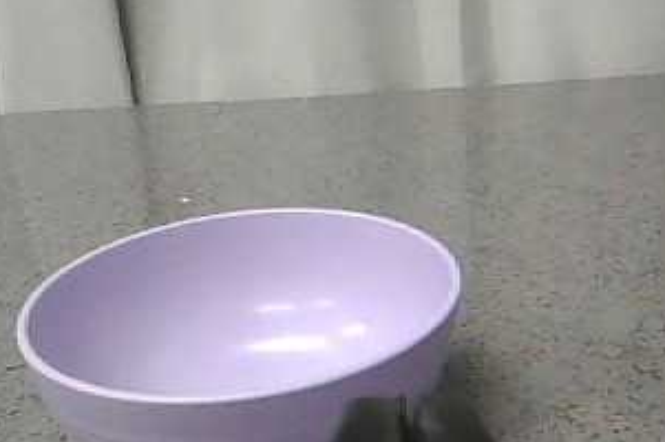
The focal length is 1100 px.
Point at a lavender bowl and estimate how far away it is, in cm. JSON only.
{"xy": [204, 348], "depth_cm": 38.3}
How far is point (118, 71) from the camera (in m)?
0.781
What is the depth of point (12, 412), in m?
0.392
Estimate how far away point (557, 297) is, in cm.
45.7
